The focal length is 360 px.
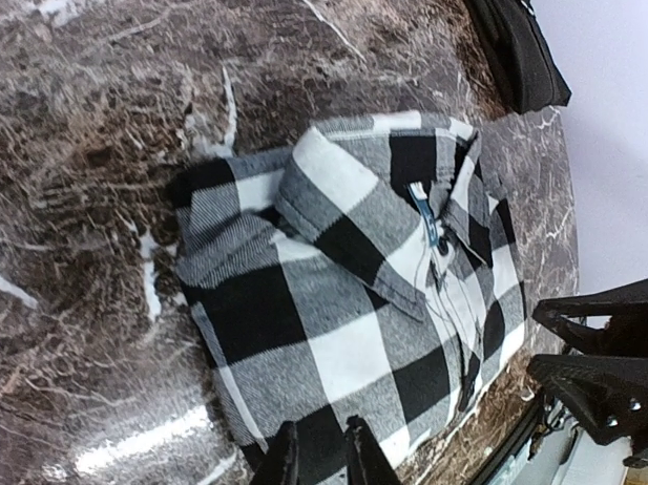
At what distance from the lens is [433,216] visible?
194 millimetres

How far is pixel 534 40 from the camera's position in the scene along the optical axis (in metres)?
0.356

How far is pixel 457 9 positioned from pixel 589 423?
393mm

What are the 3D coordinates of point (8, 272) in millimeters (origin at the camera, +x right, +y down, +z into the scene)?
(-129, 12, 108)

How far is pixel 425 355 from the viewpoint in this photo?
0.185 metres

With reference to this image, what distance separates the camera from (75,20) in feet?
0.388

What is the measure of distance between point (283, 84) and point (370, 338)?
0.144m

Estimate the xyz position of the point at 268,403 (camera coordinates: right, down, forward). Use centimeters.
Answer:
(-2.3, 6.9, 14.2)

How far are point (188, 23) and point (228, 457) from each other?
0.230 metres

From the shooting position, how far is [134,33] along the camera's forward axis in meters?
0.138

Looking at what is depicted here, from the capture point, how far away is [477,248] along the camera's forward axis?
230 mm

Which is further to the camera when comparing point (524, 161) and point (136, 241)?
point (524, 161)

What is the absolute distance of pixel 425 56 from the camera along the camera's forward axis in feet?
0.897

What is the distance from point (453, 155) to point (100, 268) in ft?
0.682

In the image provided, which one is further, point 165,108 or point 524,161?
point 524,161

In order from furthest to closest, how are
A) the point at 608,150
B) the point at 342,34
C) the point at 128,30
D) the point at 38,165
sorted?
the point at 608,150 > the point at 342,34 > the point at 128,30 > the point at 38,165

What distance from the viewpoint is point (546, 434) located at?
1.545 ft

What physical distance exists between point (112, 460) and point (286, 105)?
205 mm

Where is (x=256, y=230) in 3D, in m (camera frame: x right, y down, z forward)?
(-0.028, -0.005, 0.149)

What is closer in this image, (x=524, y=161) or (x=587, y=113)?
(x=524, y=161)

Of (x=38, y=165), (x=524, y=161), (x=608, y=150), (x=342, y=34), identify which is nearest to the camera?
(x=38, y=165)

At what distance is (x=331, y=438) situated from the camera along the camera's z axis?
152 millimetres

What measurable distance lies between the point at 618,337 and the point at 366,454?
19.3 cm
